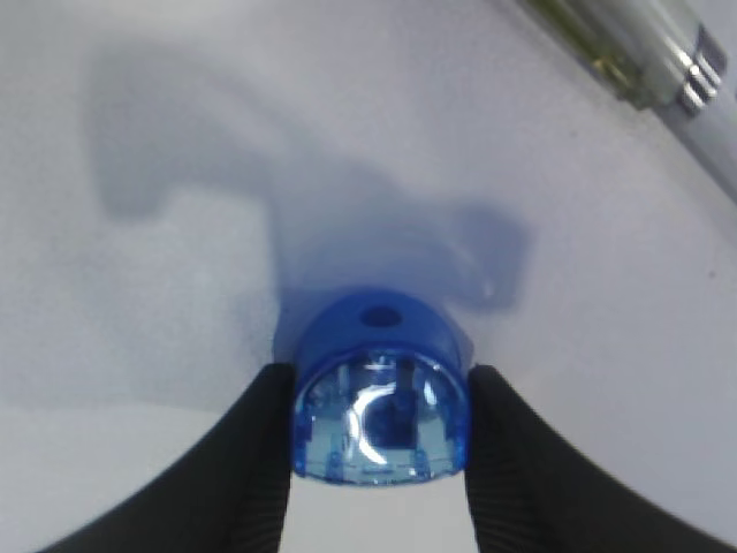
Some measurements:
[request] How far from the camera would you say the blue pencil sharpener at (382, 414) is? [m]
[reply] 0.103
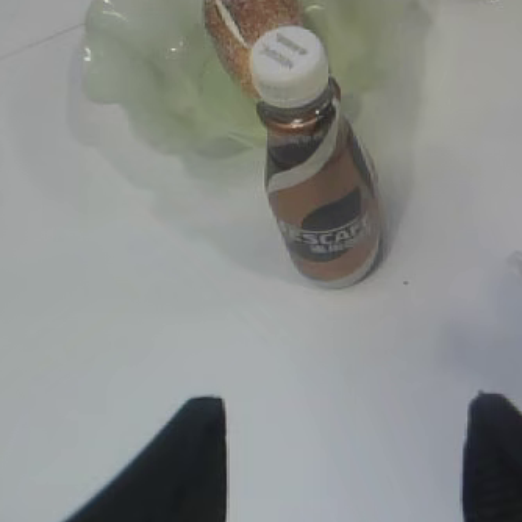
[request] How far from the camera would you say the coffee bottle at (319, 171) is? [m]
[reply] 0.353
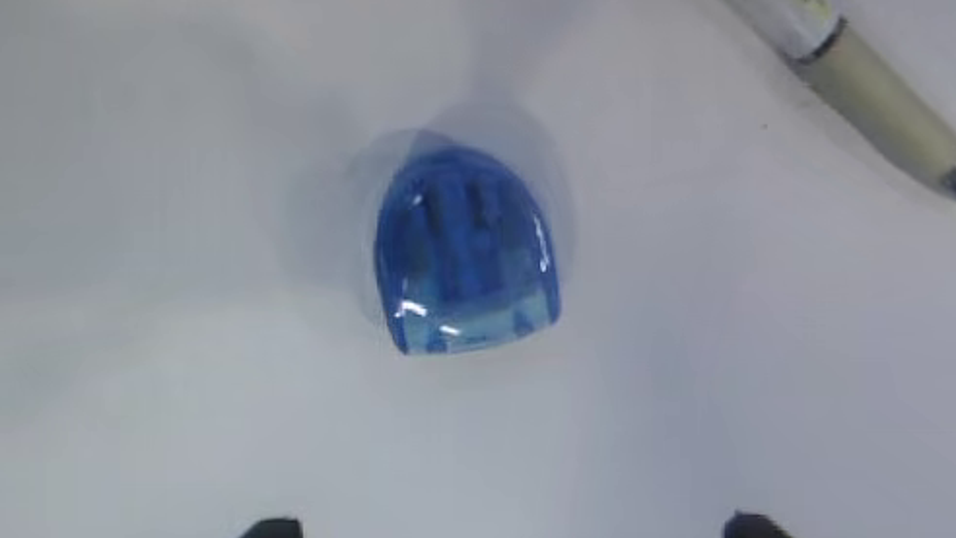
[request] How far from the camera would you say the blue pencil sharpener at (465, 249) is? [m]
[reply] 0.186
